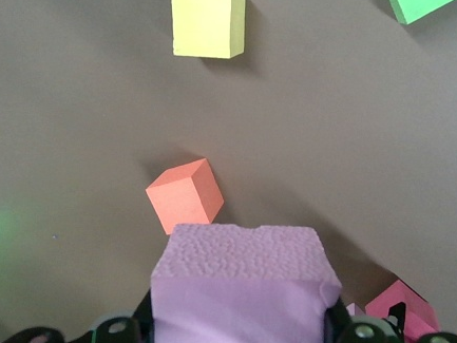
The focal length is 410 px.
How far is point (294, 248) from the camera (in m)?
0.150
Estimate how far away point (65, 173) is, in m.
0.550
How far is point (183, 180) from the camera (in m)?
0.456
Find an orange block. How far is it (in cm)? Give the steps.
Pixel: (185, 193)
Opposite edges: (154, 210), (217, 184)
Apparent size = √((217 - 154)² + (210 - 184)²) = 68 px
True size ≈ 8.1 cm
Depth = focal length × true size / apparent size = 410 × 8.1 / 68 = 48.8 cm
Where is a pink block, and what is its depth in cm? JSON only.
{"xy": [237, 300], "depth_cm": 12.4}
